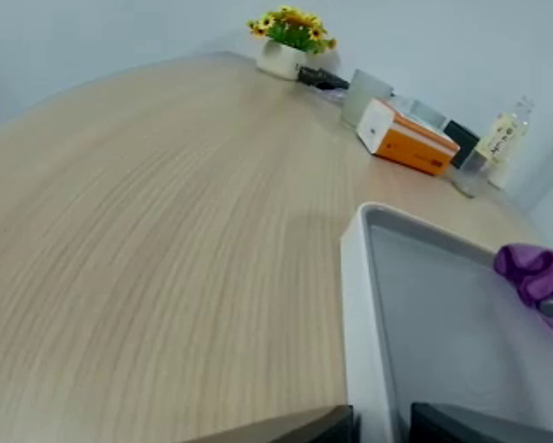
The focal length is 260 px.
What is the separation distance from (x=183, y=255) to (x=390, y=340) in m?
0.125

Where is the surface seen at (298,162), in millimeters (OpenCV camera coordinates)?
(22, -63, 291)

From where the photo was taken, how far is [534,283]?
149 mm

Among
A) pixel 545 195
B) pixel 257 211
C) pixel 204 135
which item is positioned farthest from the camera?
pixel 545 195

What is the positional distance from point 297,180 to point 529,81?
95.6cm

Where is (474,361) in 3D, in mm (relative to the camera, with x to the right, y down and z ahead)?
(109, 78, 103)

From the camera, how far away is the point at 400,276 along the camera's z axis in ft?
0.525

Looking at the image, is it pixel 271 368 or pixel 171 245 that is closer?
pixel 271 368

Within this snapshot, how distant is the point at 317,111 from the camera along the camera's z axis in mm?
498

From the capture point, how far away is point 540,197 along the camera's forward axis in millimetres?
754

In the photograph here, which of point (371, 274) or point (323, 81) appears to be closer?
point (371, 274)

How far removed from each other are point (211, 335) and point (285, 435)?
66 millimetres

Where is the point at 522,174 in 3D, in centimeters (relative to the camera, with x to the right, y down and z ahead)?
(93.3, -25.3, 74.1)

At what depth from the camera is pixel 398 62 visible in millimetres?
701

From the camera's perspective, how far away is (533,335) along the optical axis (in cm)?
13.5

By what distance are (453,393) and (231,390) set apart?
0.111 meters

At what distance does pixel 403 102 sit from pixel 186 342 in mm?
591

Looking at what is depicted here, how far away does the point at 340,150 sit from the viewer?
1.193 ft

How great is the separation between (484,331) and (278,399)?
0.138 meters

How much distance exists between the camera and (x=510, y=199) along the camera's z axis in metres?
0.627

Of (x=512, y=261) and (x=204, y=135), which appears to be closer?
(x=512, y=261)

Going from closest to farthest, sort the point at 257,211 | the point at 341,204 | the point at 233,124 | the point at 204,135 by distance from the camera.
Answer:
the point at 257,211
the point at 341,204
the point at 204,135
the point at 233,124

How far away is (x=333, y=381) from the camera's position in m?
0.108
